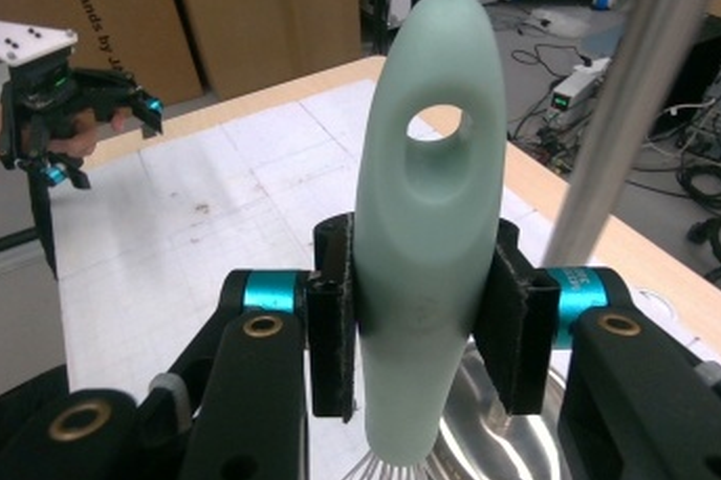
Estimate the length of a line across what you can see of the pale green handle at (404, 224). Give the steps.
Actual size ≈ 2.4 cm
Opposite edges: (355, 218), (492, 237)
Apparent size = √((492 − 355)² + (237 − 218)²) = 138 px
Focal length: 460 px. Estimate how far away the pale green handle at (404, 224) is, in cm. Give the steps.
Depth = focal length × actual size / apparent size = 460 × 2.4 / 138 = 8.0 cm
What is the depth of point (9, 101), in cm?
40.2
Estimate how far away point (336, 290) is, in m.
0.079
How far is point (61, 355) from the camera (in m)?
1.146
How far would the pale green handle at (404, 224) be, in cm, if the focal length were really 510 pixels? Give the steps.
Depth = focal length × actual size / apparent size = 510 × 2.4 / 138 = 8.9 cm
